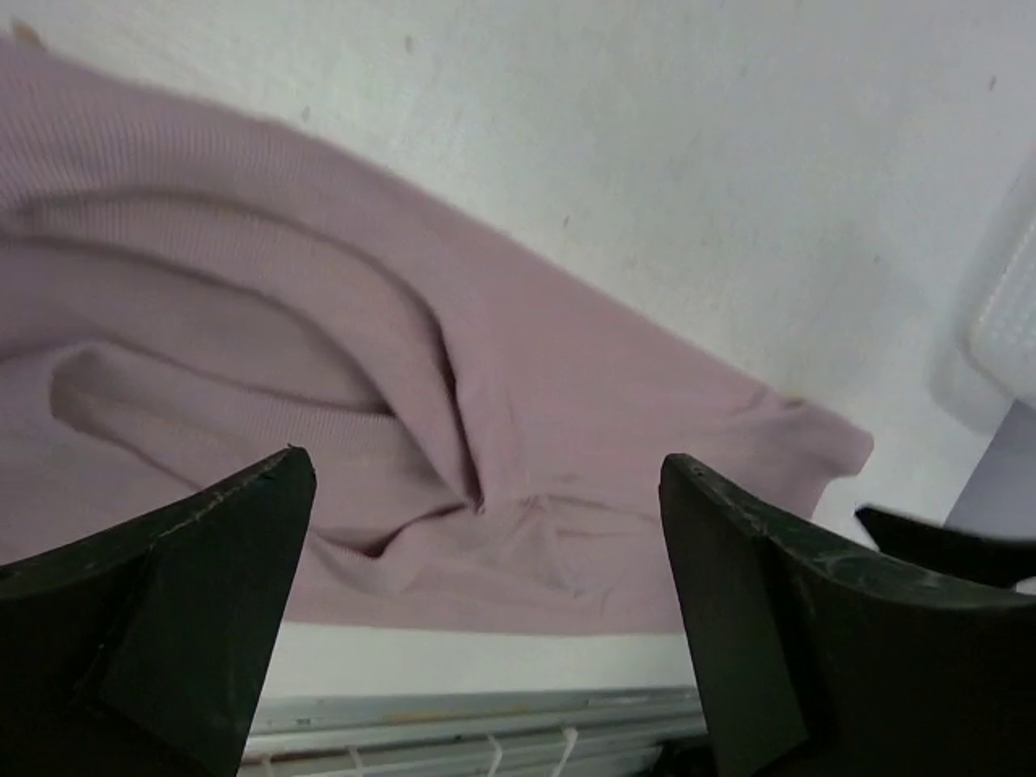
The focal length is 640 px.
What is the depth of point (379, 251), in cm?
23.0
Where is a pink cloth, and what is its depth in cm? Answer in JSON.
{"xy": [224, 292], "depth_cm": 20.7}
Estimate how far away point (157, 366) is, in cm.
20.4
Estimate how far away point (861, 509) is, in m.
0.43
